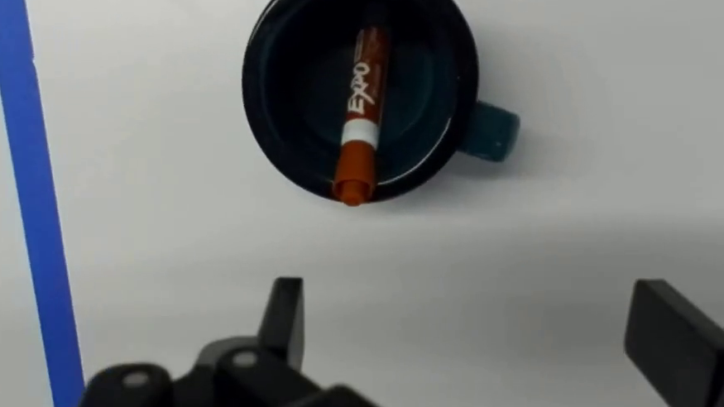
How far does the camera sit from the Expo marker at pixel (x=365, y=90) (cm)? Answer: It's about 28.6 cm away.
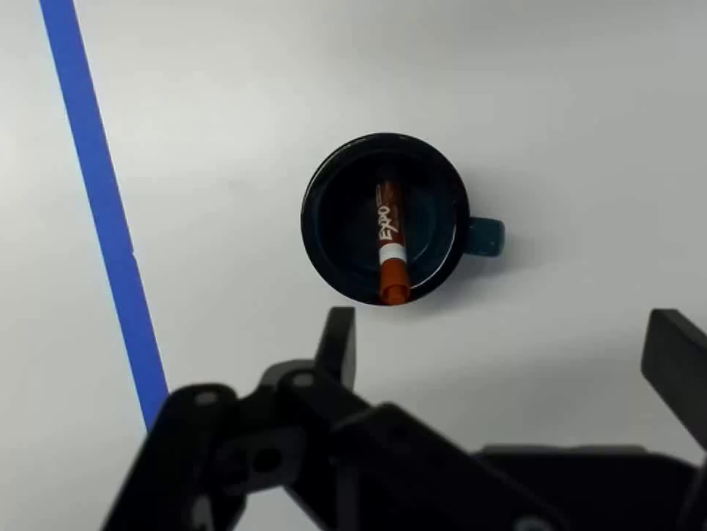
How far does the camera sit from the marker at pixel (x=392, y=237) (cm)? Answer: It's about 33.9 cm away.
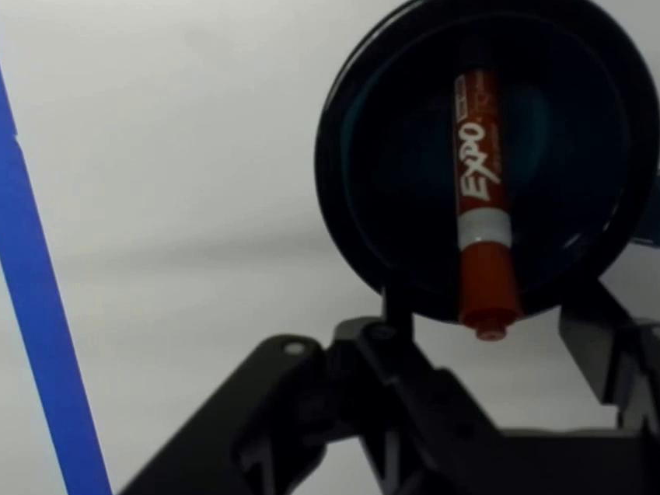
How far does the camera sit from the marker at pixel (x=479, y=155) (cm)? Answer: It's about 18.6 cm away.
